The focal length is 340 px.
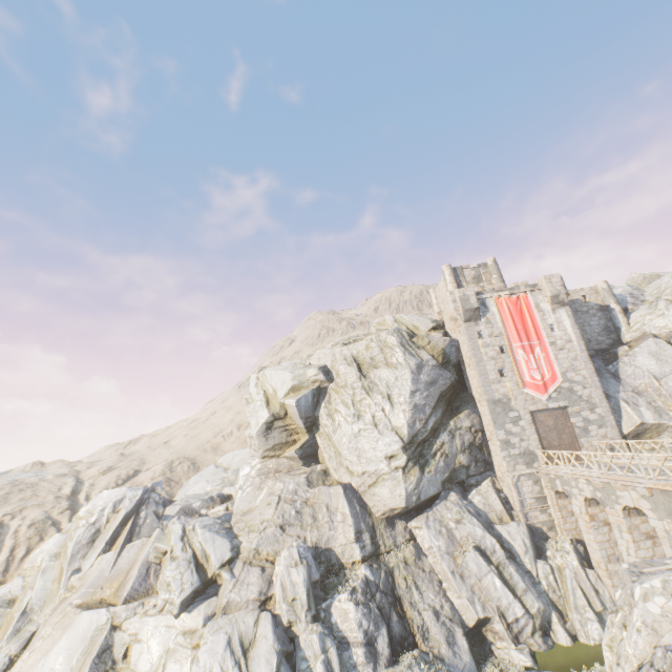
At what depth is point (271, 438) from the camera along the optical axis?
29812 mm

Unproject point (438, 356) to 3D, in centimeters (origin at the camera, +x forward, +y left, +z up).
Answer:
(2939, -895, -179)

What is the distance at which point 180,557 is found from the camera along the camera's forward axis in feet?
70.2

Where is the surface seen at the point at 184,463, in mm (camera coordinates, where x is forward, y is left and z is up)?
(45562, 20574, -17300)

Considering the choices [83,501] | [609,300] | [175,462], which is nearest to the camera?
[609,300]

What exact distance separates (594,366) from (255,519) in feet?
100

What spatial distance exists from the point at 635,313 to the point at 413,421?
2354 cm

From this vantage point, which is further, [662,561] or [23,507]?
[23,507]

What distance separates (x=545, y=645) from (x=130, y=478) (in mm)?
45505

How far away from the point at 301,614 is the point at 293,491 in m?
8.16

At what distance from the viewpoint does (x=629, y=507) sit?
17625 mm

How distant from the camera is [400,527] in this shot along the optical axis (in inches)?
923

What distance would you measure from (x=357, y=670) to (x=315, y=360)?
21813mm

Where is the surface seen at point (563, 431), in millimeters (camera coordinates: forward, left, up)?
(25453, -17221, -7198)

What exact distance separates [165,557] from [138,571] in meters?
1.72

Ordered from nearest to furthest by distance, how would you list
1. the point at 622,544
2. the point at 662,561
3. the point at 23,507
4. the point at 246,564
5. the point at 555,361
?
the point at 662,561, the point at 622,544, the point at 246,564, the point at 555,361, the point at 23,507

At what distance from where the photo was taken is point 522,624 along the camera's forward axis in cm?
1884

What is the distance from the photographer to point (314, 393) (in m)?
29.5

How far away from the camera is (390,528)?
2331 centimetres

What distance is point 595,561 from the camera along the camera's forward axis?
2022 centimetres

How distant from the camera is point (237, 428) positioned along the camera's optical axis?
57094mm

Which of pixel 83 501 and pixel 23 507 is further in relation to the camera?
pixel 83 501
